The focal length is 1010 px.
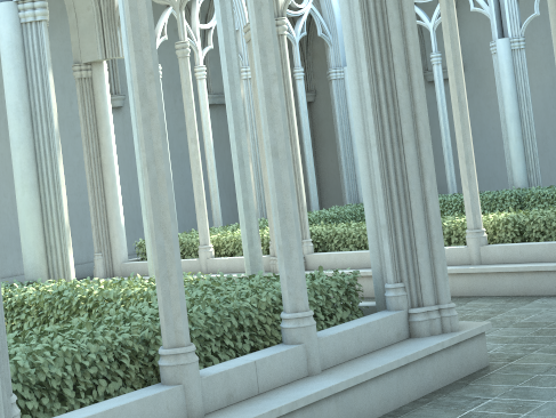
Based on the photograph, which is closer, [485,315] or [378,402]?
[378,402]

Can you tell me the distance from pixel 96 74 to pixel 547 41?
1305 centimetres

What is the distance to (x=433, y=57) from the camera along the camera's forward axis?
2273cm

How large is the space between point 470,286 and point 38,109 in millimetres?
5812

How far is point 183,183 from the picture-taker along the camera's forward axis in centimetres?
2524

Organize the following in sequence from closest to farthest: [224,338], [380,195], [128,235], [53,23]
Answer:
1. [224,338]
2. [380,195]
3. [53,23]
4. [128,235]

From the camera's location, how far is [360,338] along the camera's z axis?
7.82 meters

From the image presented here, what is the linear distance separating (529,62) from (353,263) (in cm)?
1338

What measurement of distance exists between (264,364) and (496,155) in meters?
20.8

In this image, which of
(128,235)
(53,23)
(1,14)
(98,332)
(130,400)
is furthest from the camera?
(128,235)

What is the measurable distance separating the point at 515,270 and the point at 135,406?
7.70 m

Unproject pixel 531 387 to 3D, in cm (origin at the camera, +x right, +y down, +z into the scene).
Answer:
(187, 132, 785)

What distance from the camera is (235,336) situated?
7.44m

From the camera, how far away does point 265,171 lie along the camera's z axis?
1504 cm

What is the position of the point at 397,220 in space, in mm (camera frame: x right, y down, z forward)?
(966, 92, 8397)

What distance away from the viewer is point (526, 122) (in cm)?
2165

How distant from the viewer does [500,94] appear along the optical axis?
71.9 feet

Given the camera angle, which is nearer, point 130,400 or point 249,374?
point 130,400

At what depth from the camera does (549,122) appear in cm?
2576

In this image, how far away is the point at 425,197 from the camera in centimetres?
848

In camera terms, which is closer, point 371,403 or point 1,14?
point 371,403

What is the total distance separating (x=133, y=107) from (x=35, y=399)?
16.2ft

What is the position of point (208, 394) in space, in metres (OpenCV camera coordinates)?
(-0.44, 1.16, 6.40)
